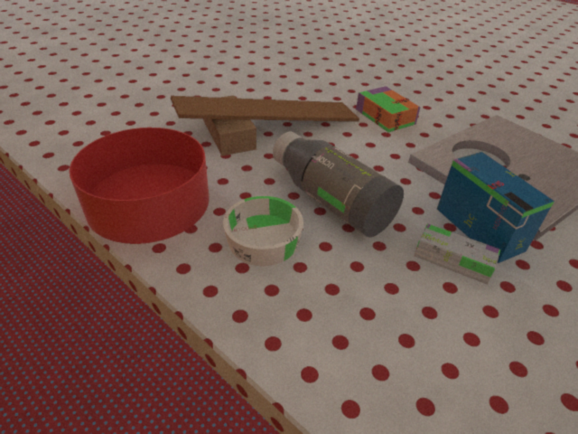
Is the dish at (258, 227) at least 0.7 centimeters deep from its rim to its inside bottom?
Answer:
yes
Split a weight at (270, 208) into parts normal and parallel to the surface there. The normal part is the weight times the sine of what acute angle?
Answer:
8°
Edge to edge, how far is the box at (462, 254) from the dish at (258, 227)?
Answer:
8.4 centimeters
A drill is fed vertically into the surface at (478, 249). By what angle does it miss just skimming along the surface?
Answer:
90°
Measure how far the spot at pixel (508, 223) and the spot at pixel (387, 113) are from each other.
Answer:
19.4 centimeters
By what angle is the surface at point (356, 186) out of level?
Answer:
36°
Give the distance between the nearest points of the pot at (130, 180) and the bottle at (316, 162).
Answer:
6.1 centimeters
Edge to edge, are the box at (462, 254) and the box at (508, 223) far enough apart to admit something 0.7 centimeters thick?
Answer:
no
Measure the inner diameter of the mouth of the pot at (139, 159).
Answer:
9.8 centimeters
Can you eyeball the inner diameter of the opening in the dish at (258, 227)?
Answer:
5.3 centimeters
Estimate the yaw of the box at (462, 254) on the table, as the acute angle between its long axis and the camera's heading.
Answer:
62°
